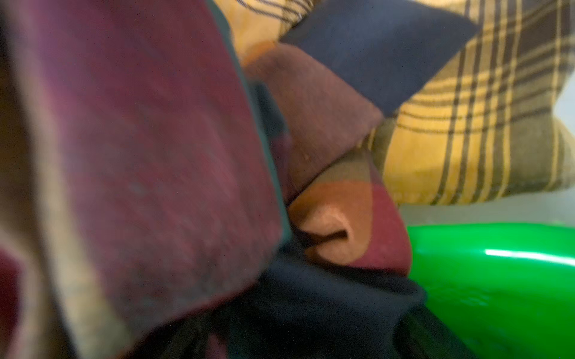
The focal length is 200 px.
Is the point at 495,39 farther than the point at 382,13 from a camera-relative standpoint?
Yes

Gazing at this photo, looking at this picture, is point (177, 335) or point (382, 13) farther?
point (382, 13)

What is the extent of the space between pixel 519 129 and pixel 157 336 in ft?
0.58

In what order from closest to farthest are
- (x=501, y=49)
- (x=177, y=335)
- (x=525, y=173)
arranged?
(x=177, y=335) → (x=525, y=173) → (x=501, y=49)

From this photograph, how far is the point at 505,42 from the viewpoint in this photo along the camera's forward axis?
0.397 feet

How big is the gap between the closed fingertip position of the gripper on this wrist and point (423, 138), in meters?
0.12

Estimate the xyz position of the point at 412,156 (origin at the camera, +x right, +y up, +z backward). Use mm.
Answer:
(80, 13, -130)

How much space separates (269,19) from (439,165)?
0.506 feet

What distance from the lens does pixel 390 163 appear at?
0.439ft

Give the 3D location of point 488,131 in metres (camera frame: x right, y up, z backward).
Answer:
(0.113, 0.024, -0.113)

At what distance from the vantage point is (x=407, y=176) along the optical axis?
130 millimetres

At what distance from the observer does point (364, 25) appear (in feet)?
0.34

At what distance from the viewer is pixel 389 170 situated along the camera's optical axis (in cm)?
13.3

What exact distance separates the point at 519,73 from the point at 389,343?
148 millimetres

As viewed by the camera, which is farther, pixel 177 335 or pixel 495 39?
pixel 495 39

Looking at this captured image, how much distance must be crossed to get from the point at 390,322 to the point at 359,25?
125 millimetres

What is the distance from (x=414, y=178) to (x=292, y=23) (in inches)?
5.48

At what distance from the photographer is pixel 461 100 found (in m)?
0.13

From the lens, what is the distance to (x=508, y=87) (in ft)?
0.37

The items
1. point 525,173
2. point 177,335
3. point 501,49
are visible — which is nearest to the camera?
point 177,335

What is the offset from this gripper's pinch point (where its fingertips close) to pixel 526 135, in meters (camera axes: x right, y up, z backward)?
(0.119, 0.070, -0.006)

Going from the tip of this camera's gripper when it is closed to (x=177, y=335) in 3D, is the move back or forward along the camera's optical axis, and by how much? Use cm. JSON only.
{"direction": "back", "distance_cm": 3.6}

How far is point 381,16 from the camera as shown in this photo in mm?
102

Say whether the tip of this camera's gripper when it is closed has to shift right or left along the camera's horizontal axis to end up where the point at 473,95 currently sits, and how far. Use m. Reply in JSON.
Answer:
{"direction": "right", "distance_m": 0.113}

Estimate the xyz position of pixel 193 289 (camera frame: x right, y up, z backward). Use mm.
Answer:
(-30, -33, -63)

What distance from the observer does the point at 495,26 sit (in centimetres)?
12.7
